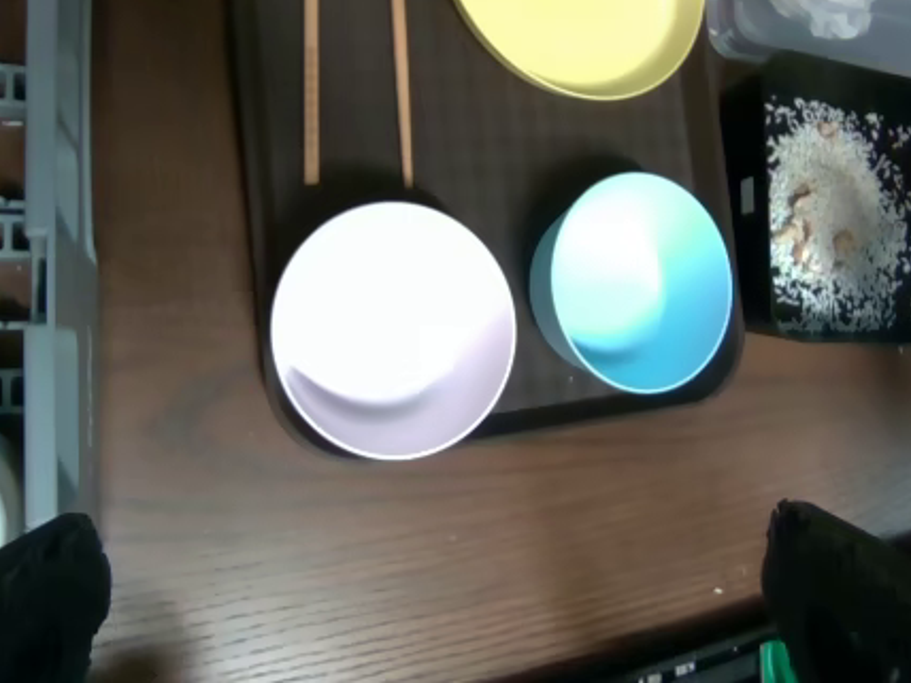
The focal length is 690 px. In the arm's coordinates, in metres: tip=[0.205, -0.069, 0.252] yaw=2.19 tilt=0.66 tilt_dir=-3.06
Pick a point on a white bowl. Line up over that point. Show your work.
White bowl: pixel (392, 332)
Going straight down, the gripper lands at: (223, 418)
Gap right in the image ≈ 0.084 m
Gap up in the image ≈ 0.043 m
Image right, in the arm's axes = (cos(yaw), sin(yaw)) = (cos(2.19), sin(2.19)) = (-0.580, 0.814)
Image up, in the arm's axes = (-sin(yaw), cos(yaw)) = (-0.814, -0.580)
Move = gap right × image right + gap up × image up = 0.084 × (-0.580, 0.814) + 0.043 × (-0.814, -0.580) = (-0.084, 0.043) m
Goal = tip + move = (0.205, -0.069) + (-0.084, 0.043) = (0.121, -0.026) m
Length of the move = √((-0.084)² + 0.043²) = 0.094 m
Lined up to begin with (within 0.02 m)? 0.094 ≥ 0.02, so no
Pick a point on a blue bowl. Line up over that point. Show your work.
Blue bowl: pixel (628, 281)
Going straight down, the gripper lands at: (223, 418)
Gap right in the image ≈ 0.230 m
Gap up in the image ≈ 0.078 m
Image right, in the arm's axes = (cos(yaw), sin(yaw)) = (cos(2.19), sin(2.19)) = (-0.580, 0.814)
Image up, in the arm's axes = (-sin(yaw), cos(yaw)) = (-0.814, -0.580)
Move = gap right × image right + gap up × image up = 0.230 × (-0.580, 0.814) + 0.078 × (-0.814, -0.580) = (-0.197, 0.142) m
Goal = tip + move = (0.205, -0.069) + (-0.197, 0.142) = (0.008, 0.073) m
Length of the move = √((-0.197)² + 0.142²) = 0.243 m
Lined up to begin with (within 0.02 m)? 0.243 ≥ 0.02, so no
